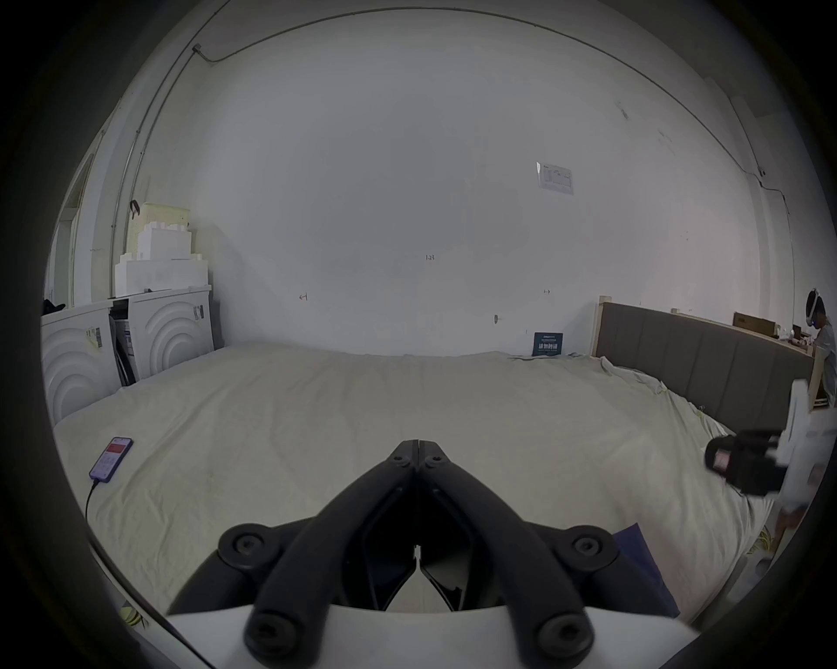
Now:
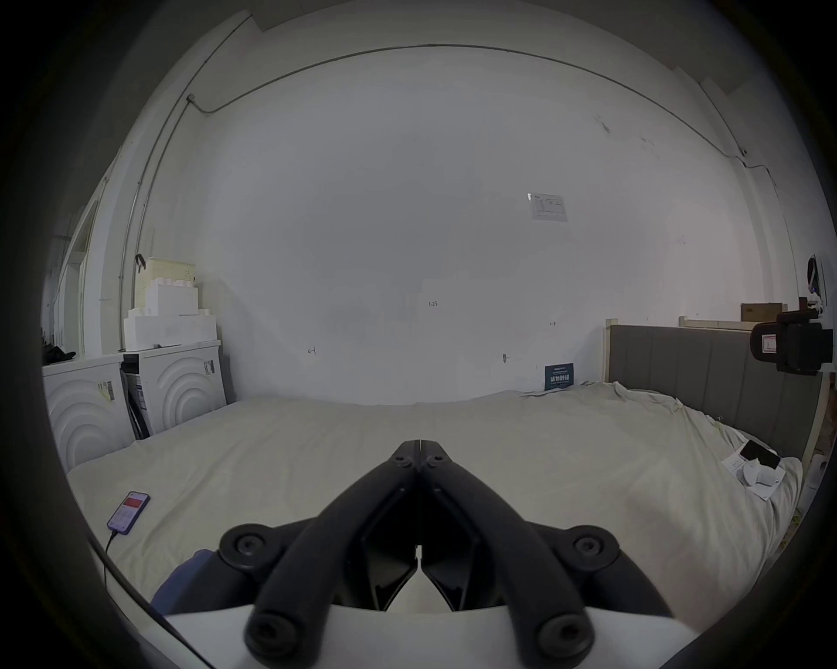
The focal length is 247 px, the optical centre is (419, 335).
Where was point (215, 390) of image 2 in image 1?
[203, 334]
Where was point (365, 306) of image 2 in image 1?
[361, 254]
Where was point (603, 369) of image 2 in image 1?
[592, 343]
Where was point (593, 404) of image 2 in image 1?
[579, 374]
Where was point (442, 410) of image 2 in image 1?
[430, 363]
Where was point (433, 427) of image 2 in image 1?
[421, 378]
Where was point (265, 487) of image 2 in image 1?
[250, 426]
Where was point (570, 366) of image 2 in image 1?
[560, 336]
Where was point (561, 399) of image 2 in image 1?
[548, 366]
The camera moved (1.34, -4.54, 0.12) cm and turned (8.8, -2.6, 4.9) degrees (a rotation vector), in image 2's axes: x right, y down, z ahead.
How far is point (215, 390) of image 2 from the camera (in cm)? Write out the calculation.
Same point in image 1: (203, 334)
Lens distortion: too large to triangulate
Depth by eye ≈ 106.3 cm
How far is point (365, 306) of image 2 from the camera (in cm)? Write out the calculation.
Same point in image 1: (361, 254)
Lens distortion: small
With the camera's turn undone = (361, 254) rotated by (-8.8, 2.6, -4.9) degrees = (370, 299)
Disparity in y = 299 - 306 = -7 px, too small to triangulate
Depth by eye ≈ 119.5 cm
